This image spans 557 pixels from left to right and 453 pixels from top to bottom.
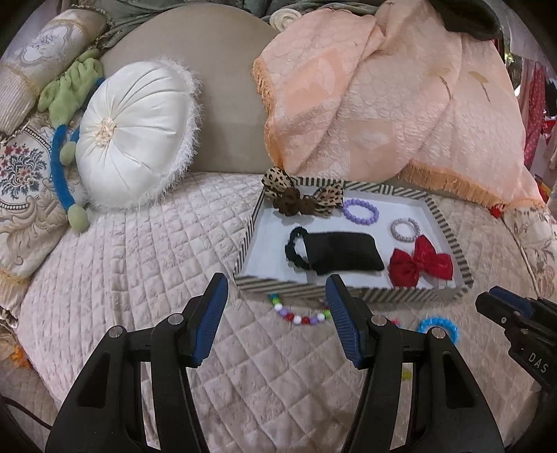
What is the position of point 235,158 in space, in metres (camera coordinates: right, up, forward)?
(-0.099, 0.176, 0.512)

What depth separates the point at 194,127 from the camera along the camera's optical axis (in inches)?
15.13

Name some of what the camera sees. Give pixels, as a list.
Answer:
- multicoloured bead bracelet [301, 315]

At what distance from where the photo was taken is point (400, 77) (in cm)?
31.4

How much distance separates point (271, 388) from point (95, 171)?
1.743 ft

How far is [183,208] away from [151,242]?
0.097 meters

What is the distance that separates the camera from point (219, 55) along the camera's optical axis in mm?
365

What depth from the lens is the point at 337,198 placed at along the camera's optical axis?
354mm

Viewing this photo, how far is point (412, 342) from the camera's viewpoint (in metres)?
0.064

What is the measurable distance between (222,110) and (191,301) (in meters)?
0.476

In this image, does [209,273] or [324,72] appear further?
[324,72]

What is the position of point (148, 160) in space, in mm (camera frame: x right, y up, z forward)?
(-250, 134, 355)

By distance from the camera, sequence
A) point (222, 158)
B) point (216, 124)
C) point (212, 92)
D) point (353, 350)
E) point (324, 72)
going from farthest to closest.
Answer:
point (222, 158) → point (216, 124) → point (212, 92) → point (324, 72) → point (353, 350)

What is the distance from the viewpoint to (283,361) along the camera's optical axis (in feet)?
0.642

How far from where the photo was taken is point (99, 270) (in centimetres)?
27.9

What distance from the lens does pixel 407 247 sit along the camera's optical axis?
29.9 centimetres

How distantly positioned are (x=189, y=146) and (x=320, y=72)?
29.5cm

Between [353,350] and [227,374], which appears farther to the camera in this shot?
[227,374]
